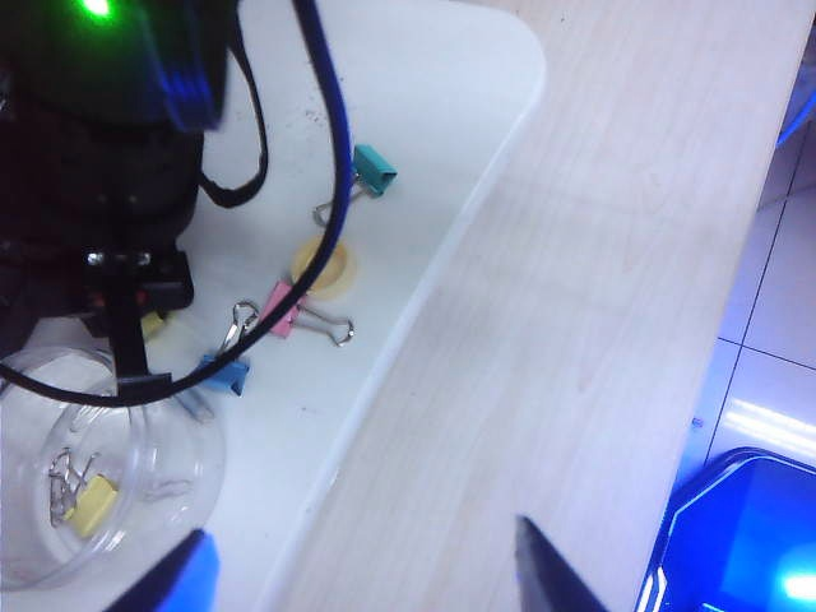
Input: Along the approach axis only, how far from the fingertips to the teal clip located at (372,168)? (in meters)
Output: 0.25 meters
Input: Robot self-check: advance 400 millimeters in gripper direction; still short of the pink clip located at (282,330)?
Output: no
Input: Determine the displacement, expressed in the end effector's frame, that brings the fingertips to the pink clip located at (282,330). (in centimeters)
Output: 6 centimeters left, 8 centimeters down and 20 centimeters forward
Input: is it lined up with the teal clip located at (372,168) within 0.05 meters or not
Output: yes
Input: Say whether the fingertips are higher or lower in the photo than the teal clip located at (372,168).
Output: lower
